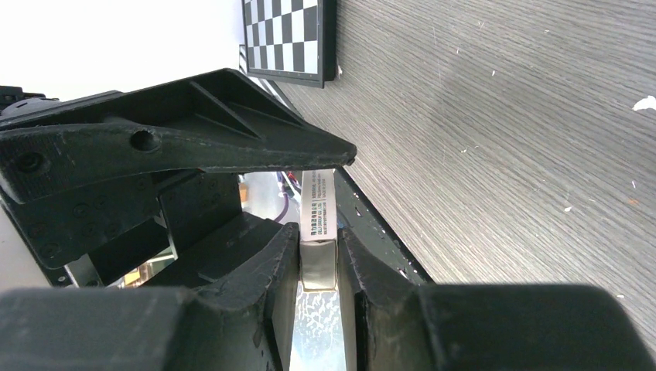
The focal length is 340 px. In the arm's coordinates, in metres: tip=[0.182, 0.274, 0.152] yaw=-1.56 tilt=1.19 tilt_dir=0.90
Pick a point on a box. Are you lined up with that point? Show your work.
Box: at (318, 202)
Spot straight below the gripper: (516, 192)
Gap right in the image ≈ 0.002 m
Gap up in the image ≈ 0.013 m (measured in the arm's xy plane; from this camera angle, the point appears below the landing spot)
Image right, in the arm's axes = (cos(yaw), sin(yaw)) = (cos(-1.56), sin(-1.56)) = (0.011, -1.000)
Image up, in the arm's axes = (-sin(yaw), cos(yaw)) = (1.000, 0.011)
Move = gap right * image right + gap up * image up = 0.002 * (0.011, -1.000) + 0.013 * (1.000, 0.011) = (0.013, -0.002) m
Target = tip + move = (0.182, 0.274) + (0.013, -0.002) = (0.195, 0.272) m
Distance to move = sqrt(0.013^2 + (-0.002)^2) = 0.013 m
Lined up (within 0.02 m)? 0.013 < 0.02, so yes
